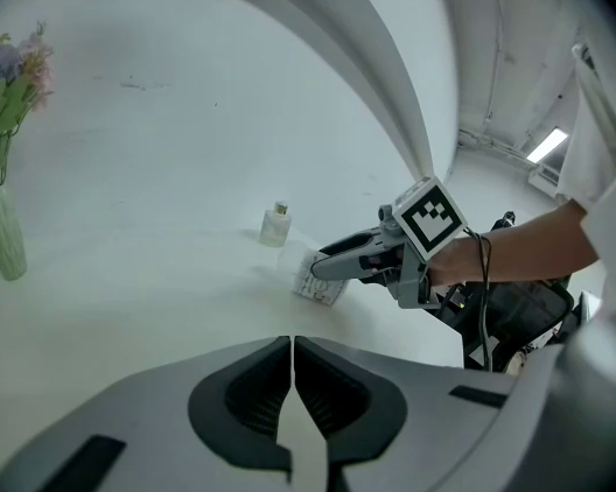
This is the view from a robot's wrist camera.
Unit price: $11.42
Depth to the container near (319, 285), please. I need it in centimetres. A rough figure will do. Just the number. 26
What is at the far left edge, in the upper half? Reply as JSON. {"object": "flowers in a vase"}
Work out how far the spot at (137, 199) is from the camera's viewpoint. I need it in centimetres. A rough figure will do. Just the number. 26
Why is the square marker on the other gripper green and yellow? It isn't; the marker is black and white.
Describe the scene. A gripper's dark jaws are in the foreground, facing a pale surface with a small bottle and a vase of flowers on it. On the right, a person's arm reaches in with another grey gripper that carries a black-and-white marker and is at a small whitish object with printing on it. Behind the arm are some dark equipment and a lit ceiling light.
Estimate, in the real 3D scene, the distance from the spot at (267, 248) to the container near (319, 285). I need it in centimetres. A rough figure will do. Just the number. 18
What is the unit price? $11.42
